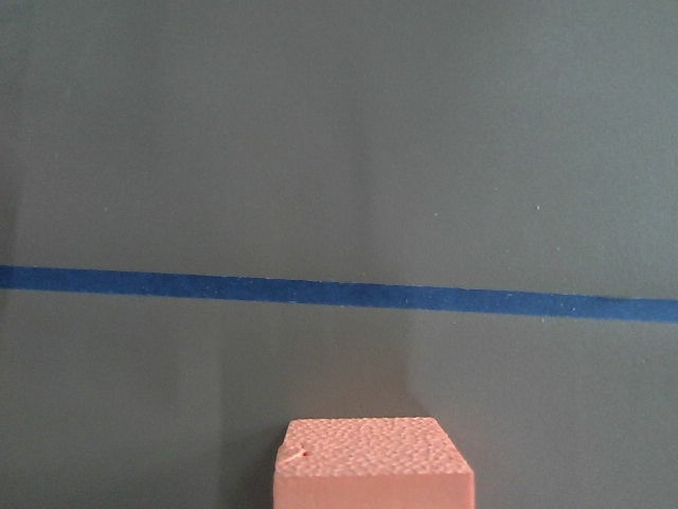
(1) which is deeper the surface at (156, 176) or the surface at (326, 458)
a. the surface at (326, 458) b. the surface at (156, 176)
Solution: b. the surface at (156, 176)
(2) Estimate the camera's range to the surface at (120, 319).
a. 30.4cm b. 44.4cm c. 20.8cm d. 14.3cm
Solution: c. 20.8cm
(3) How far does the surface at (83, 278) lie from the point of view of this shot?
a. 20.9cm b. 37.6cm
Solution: a. 20.9cm
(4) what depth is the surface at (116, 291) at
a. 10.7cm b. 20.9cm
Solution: b. 20.9cm
